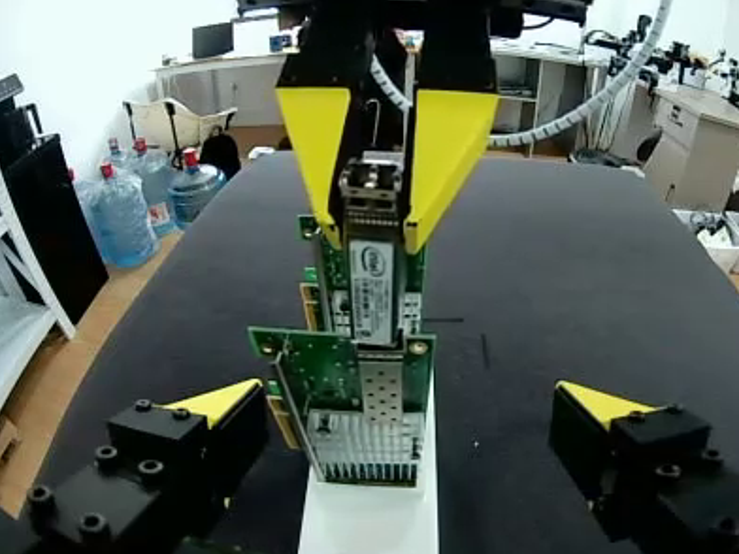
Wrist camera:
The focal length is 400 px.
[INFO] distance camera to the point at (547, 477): 220 millimetres.
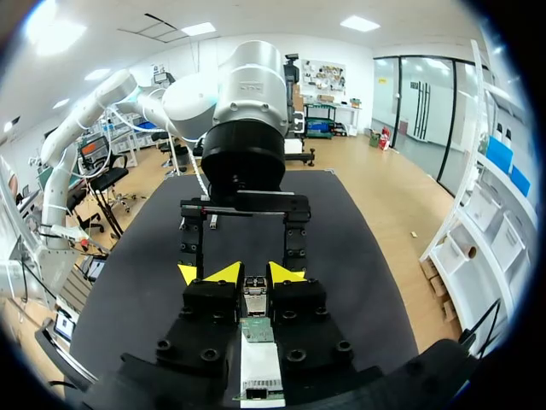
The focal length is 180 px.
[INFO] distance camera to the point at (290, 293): 74 millimetres.
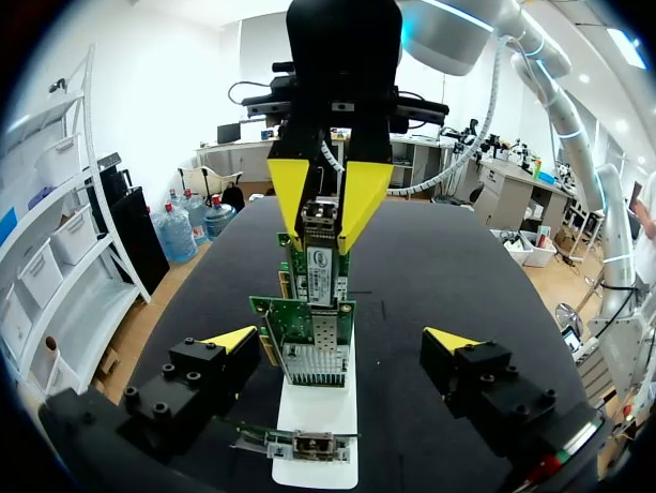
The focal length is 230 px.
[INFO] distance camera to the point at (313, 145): 128 millimetres.
